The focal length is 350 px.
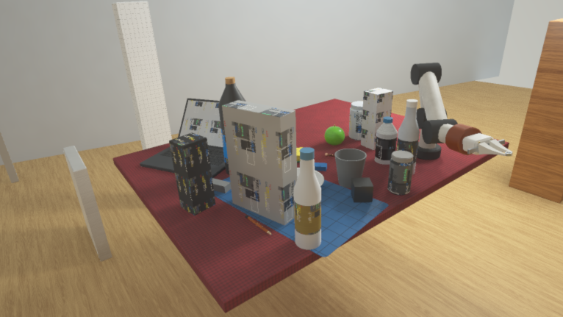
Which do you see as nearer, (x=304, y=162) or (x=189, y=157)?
(x=304, y=162)

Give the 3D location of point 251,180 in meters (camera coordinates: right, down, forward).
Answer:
(-0.077, 0.056, 0.896)

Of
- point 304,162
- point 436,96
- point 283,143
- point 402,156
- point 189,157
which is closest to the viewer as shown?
point 304,162

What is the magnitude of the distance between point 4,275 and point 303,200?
5.856ft

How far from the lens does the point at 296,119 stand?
163.9cm

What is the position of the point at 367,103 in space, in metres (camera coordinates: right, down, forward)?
(0.305, -0.196, 1.242)

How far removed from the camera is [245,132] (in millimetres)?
846

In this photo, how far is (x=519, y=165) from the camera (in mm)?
2219

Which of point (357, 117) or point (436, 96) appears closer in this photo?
point (436, 96)

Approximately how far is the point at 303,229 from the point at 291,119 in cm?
24.8

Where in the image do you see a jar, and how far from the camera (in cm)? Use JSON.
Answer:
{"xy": [400, 173], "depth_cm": 95.6}

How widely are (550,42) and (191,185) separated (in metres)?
2.08

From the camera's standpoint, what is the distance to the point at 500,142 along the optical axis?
0.87 m

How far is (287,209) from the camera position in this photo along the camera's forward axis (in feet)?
2.86

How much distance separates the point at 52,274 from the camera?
1701 millimetres

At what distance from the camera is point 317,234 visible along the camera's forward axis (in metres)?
0.78

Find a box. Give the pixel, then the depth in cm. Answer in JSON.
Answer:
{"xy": [262, 158], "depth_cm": 84.2}

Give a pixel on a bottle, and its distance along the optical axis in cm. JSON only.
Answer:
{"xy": [307, 203], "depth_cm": 74.2}

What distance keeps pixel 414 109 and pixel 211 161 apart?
2.224 feet

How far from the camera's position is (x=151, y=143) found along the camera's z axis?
206.1 cm
